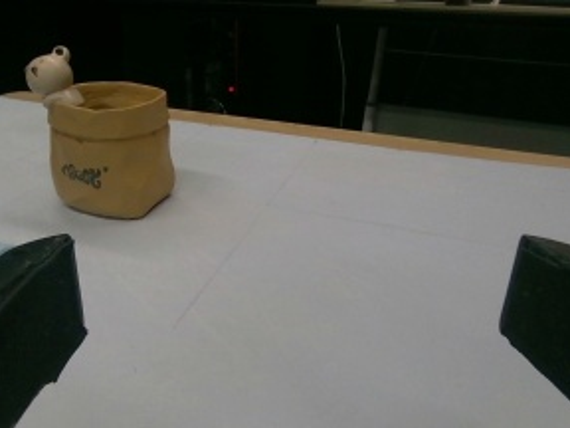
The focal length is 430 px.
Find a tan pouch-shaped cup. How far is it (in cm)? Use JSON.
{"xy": [111, 149], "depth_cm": 26.8}
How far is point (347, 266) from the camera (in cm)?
25.3
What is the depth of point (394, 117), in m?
1.66
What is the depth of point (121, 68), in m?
1.42
